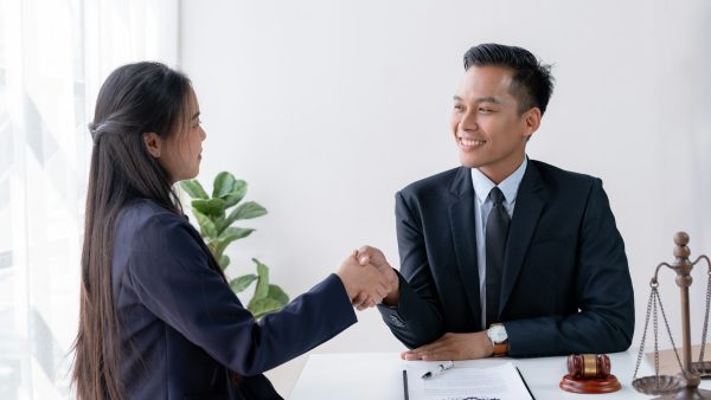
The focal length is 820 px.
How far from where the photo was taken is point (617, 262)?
6.98ft

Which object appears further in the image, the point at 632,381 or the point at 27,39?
the point at 27,39

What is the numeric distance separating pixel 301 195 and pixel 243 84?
59cm

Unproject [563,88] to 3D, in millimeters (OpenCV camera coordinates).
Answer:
(950, -511, 3736)

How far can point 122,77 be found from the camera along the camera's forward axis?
1.70 metres

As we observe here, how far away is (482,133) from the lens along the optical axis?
2.26 meters

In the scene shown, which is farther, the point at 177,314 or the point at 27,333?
the point at 27,333

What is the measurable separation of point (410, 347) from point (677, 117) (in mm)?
2219

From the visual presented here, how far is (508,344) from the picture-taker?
6.33 feet

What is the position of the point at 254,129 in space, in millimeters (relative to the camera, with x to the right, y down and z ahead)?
(-475, -331, 3836)

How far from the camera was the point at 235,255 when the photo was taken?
3865 millimetres

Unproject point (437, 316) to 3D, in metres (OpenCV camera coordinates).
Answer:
(0.21, 0.30, 2.12)

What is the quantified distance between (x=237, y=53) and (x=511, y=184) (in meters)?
1.97

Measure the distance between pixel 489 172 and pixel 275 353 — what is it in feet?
3.15

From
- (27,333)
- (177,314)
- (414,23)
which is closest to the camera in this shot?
(177,314)

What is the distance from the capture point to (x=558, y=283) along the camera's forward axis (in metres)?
2.15

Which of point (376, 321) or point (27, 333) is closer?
point (27, 333)

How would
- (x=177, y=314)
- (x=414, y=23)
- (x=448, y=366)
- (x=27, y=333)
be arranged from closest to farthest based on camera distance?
(x=177, y=314) < (x=448, y=366) < (x=27, y=333) < (x=414, y=23)

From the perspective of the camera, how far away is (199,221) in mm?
3523

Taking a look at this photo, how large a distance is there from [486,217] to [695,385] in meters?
0.87

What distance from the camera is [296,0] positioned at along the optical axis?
379 centimetres

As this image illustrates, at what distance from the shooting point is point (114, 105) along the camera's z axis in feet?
5.51

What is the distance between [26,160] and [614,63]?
255cm
